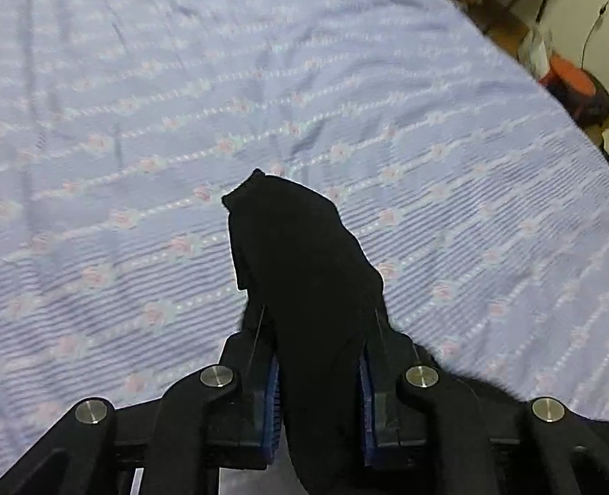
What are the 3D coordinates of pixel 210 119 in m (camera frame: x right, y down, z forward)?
(-0.112, -0.148, 0.465)

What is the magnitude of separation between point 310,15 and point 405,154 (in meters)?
0.320

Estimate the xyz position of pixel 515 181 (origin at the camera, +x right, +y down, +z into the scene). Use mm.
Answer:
(304, -89, 541)

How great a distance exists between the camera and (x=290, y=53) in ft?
1.843

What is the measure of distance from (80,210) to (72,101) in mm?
160

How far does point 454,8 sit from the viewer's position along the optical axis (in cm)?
80.6

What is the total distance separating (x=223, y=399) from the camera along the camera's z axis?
0.079 meters

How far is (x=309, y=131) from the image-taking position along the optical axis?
49.1 centimetres

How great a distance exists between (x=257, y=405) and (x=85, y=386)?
11.95 inches

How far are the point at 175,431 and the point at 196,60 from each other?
0.540m

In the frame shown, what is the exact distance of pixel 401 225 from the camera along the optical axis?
0.455 metres

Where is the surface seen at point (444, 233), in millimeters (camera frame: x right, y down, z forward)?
(161, -14, 464)

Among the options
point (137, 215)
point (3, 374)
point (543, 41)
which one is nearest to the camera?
point (3, 374)

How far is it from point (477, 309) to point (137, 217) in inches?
14.37

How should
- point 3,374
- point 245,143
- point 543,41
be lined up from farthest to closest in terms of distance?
point 543,41
point 245,143
point 3,374

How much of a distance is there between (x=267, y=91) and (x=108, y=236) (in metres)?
0.276

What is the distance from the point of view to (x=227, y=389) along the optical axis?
8.1cm

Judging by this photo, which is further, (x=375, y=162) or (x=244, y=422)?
(x=375, y=162)

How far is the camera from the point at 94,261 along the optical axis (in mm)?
360

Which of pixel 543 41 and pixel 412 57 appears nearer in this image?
pixel 412 57

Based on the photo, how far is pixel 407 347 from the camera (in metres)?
0.094

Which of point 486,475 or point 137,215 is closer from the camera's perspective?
point 486,475

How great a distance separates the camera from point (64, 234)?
362mm
